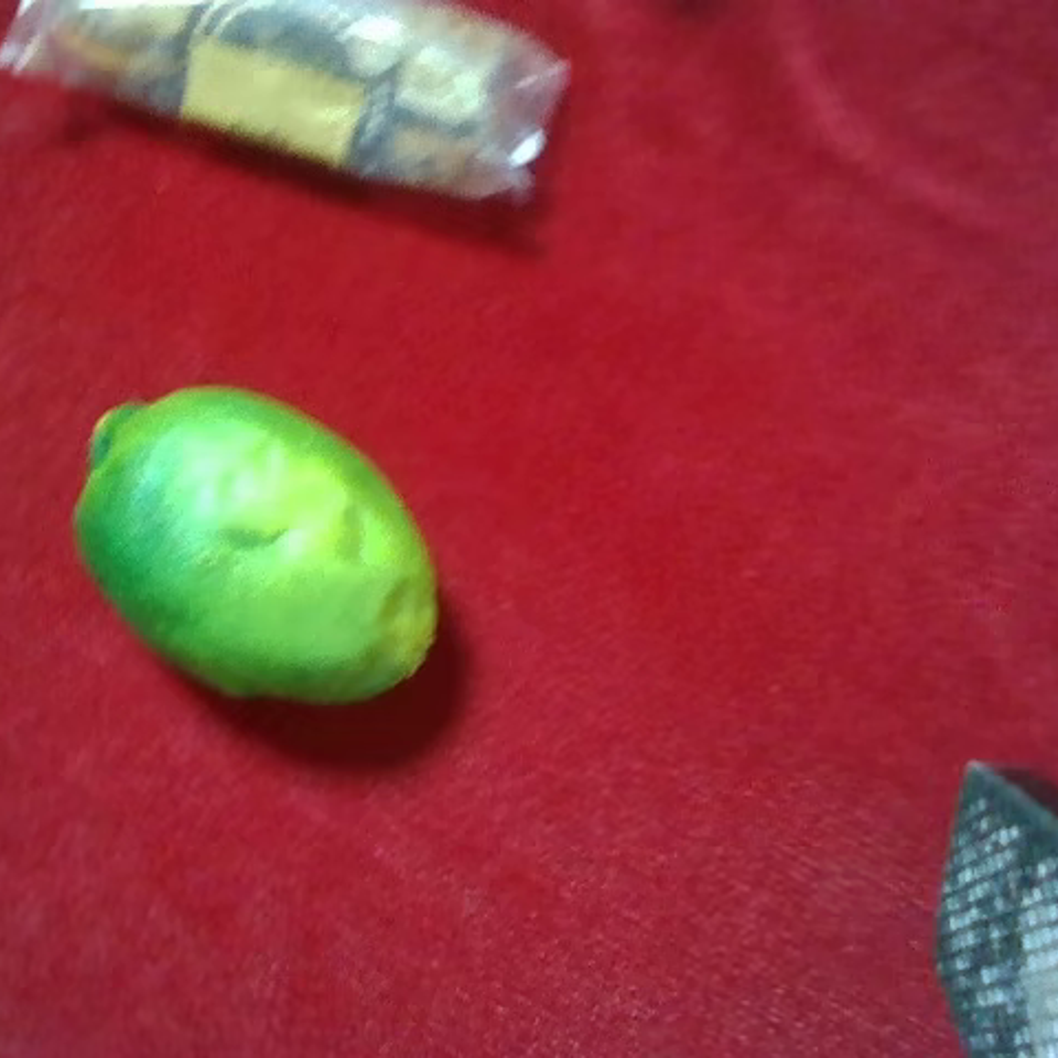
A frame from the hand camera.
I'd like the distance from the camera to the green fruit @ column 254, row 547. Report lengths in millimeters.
278 millimeters
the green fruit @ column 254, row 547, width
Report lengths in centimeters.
6.0 centimeters
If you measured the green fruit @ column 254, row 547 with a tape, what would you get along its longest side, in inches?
3.5 inches
